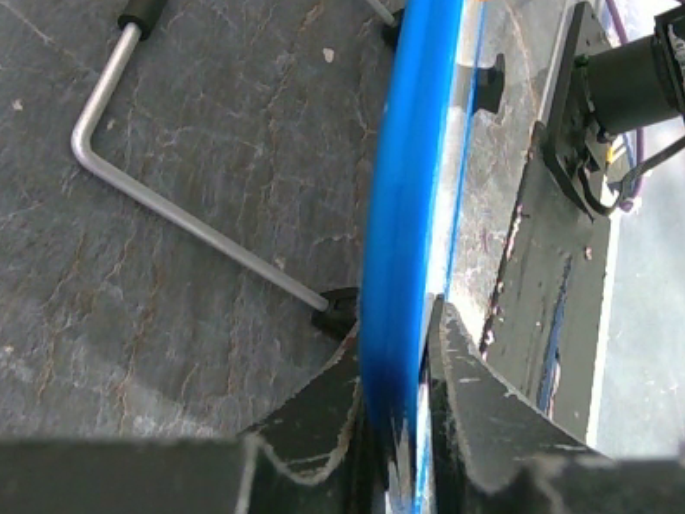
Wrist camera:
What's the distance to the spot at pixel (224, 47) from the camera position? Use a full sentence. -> From the viewpoint of this photo, the spot at pixel (224, 47) is 0.244 m away.
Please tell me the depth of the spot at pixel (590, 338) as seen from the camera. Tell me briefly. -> The depth of the spot at pixel (590, 338) is 0.431 m.
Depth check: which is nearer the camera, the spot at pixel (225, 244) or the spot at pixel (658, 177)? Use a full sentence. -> Of the spot at pixel (225, 244) and the spot at pixel (658, 177), the camera is closer to the spot at pixel (225, 244).
